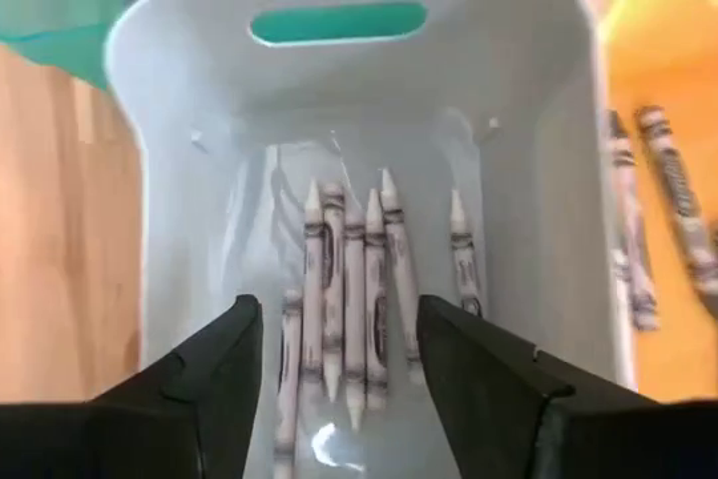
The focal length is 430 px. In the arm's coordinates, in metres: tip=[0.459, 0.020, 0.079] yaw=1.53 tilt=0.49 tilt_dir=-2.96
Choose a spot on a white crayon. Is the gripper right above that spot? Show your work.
White crayon: at (394, 213)
Spot straight below the gripper: (352, 304)
Error right in the picture ~ 0.018 m
Error up in the picture ~ 0.039 m
Picture right, in the arm's axes = (cos(yaw), sin(yaw)) = (cos(1.53), sin(1.53)) = (0.041, 0.999)
Picture up, in the arm's axes = (-sin(yaw), cos(yaw)) = (-0.999, 0.041)
Move = error right * picture right + error up * picture up = 0.018 * (0.041, 0.999) + 0.039 * (-0.999, 0.041) = (-0.038, 0.020) m
New position = tip + move = (0.459, 0.020) + (-0.038, 0.020) = (0.421, 0.040) m
Length of the move = sqrt((-0.038)**2 + 0.020**2) = 0.043 m
Lined up (within 0.02 m)? 0.043 >= 0.02, so no
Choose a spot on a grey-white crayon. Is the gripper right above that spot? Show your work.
Grey-white crayon: at (375, 237)
Spot straight below the gripper: (352, 304)
Error right in the picture ~ 0.010 m
Error up in the picture ~ 0.028 m
Picture right, in the arm's axes = (cos(yaw), sin(yaw)) = (cos(1.53), sin(1.53)) = (0.041, 0.999)
Picture up, in the arm's axes = (-sin(yaw), cos(yaw)) = (-0.999, 0.041)
Move = error right * picture right + error up * picture up = 0.010 * (0.041, 0.999) + 0.028 * (-0.999, 0.041) = (-0.028, 0.011) m
New position = tip + move = (0.459, 0.020) + (-0.028, 0.011) = (0.431, 0.031) m
Length of the move = sqrt((-0.028)**2 + 0.011**2) = 0.030 m
Lined up (within 0.02 m)? 0.030 >= 0.02, so no
